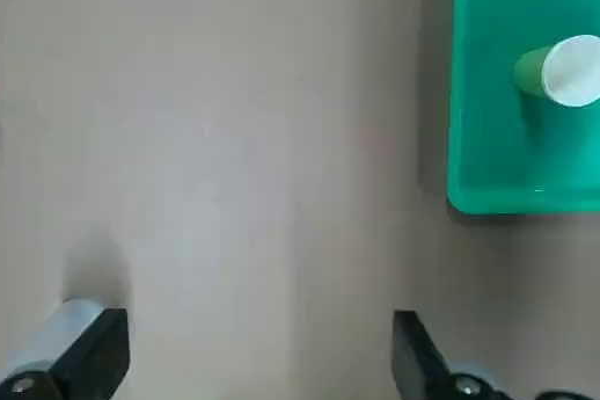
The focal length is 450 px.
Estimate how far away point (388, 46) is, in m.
0.56
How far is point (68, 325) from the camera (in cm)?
56.2
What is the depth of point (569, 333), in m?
0.64
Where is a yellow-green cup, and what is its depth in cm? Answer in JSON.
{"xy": [570, 71], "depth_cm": 44.7}
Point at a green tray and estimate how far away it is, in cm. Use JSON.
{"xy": [506, 166], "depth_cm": 58.5}
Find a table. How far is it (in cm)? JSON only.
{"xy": [261, 118], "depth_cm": 58.0}
